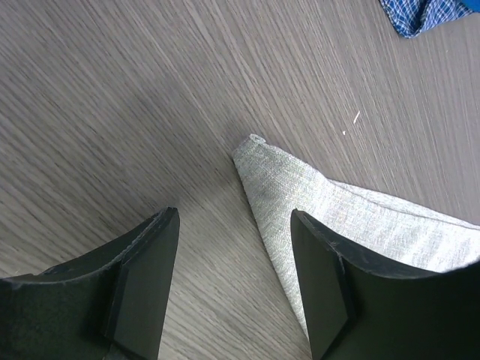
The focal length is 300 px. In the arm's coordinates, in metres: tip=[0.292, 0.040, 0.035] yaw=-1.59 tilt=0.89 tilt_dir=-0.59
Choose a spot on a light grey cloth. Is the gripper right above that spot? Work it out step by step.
Light grey cloth: at (406, 232)
Where the gripper would land: (211, 207)
Offset right in the image ≈ 0.223 m
Offset up in the image ≈ -0.057 m
Image right, in the arm's axes = (cos(yaw), sin(yaw)) = (cos(-1.59), sin(-1.59)) = (-0.019, -1.000)
Image up, in the arm's axes = (-sin(yaw), cos(yaw)) = (1.000, -0.019)
Move = offset right × image right + offset up × image up = 0.223 × (-0.019, -1.000) + (-0.057) × (1.000, -0.019) = (-0.061, -0.222) m
Target = tip + move = (0.292, 0.040) + (-0.061, -0.222) = (0.231, -0.182) m
Length of the move = √((-0.061)² + (-0.222)²) = 0.230 m
Lined up (within 0.02 m)? 0.230 ≥ 0.02, so no
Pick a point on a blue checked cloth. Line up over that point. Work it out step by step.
Blue checked cloth: at (412, 16)
Where the gripper would land: (211, 207)
Offset right in the image ≈ 0.178 m
Offset up in the image ≈ 0.135 m
Image right, in the arm's axes = (cos(yaw), sin(yaw)) = (cos(-1.59), sin(-1.59)) = (-0.019, -1.000)
Image up, in the arm's axes = (-sin(yaw), cos(yaw)) = (1.000, -0.019)
Move = offset right × image right + offset up × image up = 0.178 × (-0.019, -1.000) + 0.135 × (1.000, -0.019) = (0.132, -0.181) m
Target = tip + move = (0.292, 0.040) + (0.132, -0.181) = (0.424, -0.141) m
Length of the move = √(0.132² + (-0.181)²) = 0.224 m
Already lined up (within 0.02 m)? 0.224 ≥ 0.02, so no
